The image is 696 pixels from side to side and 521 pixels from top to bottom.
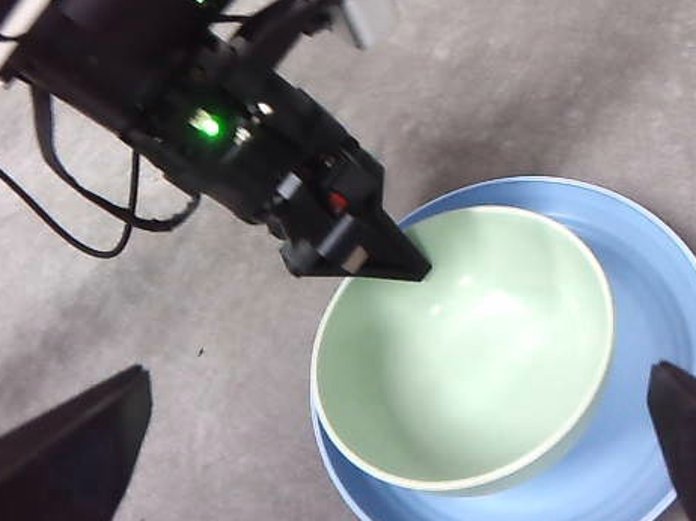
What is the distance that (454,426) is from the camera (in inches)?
12.65

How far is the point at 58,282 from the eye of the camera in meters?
0.536

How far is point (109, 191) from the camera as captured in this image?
0.570 m

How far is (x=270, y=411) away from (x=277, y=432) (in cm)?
1.4

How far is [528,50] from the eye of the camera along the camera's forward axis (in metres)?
0.446

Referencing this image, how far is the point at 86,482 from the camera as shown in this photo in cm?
10.7

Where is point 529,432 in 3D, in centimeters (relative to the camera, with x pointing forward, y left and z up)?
(30.3, -8.1, -7.7)

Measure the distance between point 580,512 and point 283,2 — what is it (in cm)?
24.3

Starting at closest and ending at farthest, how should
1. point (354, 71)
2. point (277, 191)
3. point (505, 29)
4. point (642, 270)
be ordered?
point (277, 191) → point (642, 270) → point (505, 29) → point (354, 71)

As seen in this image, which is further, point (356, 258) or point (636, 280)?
point (636, 280)

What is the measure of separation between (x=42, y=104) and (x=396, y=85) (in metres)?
0.266

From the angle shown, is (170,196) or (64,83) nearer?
(64,83)

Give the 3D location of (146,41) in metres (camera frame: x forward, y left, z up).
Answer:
(0.241, 0.070, 0.077)

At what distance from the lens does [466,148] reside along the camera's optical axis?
0.427m

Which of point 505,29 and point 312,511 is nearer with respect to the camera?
point 312,511

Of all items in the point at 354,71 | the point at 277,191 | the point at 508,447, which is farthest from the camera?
the point at 354,71

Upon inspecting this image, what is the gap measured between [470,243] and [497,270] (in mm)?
19

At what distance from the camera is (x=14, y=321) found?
533mm

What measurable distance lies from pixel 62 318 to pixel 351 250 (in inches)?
11.82

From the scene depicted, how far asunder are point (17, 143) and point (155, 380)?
361 mm

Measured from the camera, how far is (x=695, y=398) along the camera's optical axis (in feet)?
0.335

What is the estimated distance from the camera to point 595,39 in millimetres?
424

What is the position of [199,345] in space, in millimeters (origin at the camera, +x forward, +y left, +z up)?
(438, 92, -53)
